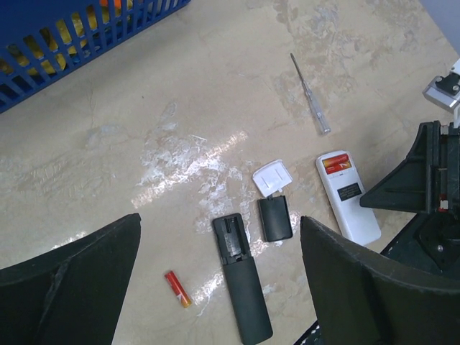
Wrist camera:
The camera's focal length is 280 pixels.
Splitting the image down the middle and listing items per half, on which half's list, left or right, does the screwdriver at (315, 108) not appear?
left
To keep clear of the screwdriver at (315, 108), should the operator jog the gripper to the left or right, as seen in the camera image?
left
